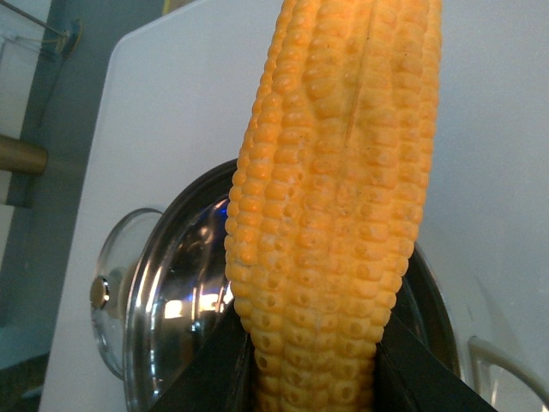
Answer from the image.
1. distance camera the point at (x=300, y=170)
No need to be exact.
7 cm
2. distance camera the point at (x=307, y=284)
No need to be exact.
7 cm
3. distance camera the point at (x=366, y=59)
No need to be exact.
7 cm
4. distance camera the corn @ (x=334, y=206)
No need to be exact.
7 cm
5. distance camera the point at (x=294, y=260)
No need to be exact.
7 cm
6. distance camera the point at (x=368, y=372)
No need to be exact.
7 cm
